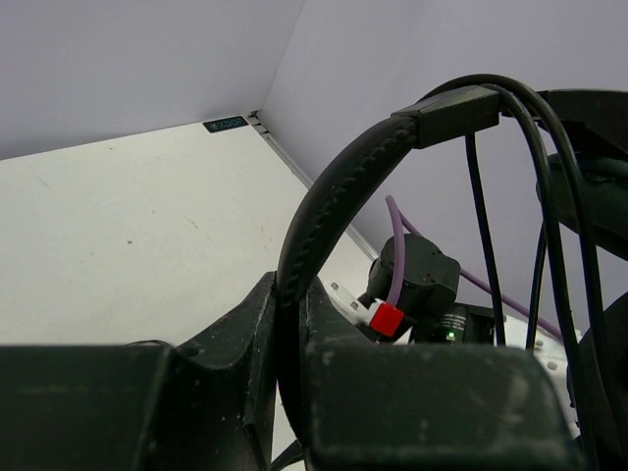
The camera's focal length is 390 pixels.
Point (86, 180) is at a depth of 0.639 m.
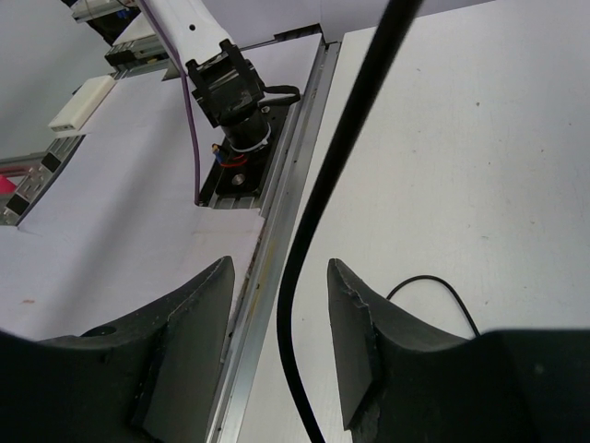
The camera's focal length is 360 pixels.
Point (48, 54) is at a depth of 1.286 m.
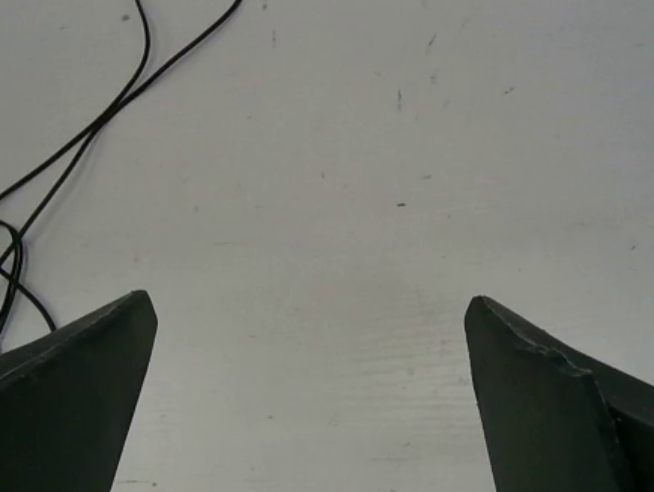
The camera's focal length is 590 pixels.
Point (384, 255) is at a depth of 0.323 m.
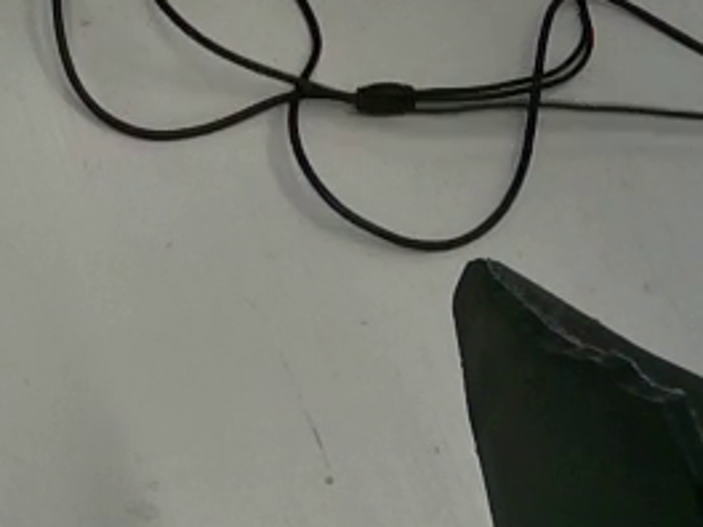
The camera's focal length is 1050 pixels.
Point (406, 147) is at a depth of 0.376 m.
